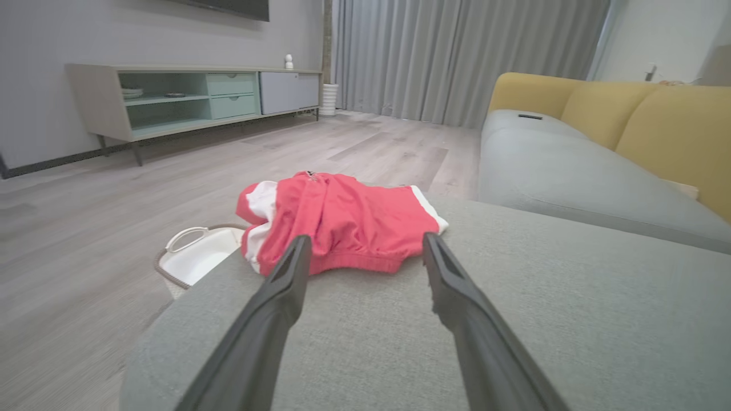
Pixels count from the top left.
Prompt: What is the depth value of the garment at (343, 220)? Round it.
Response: 31 cm

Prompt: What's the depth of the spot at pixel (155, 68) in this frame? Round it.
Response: 146 cm

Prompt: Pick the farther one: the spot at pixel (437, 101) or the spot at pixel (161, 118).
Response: the spot at pixel (437, 101)

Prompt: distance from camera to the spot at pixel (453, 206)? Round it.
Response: 49 cm

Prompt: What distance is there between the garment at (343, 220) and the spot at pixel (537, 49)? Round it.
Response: 390 cm

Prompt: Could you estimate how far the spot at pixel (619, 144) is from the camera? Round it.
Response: 139 cm

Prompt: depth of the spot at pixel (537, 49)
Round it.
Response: 308 cm

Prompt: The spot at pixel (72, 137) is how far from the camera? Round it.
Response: 148 cm

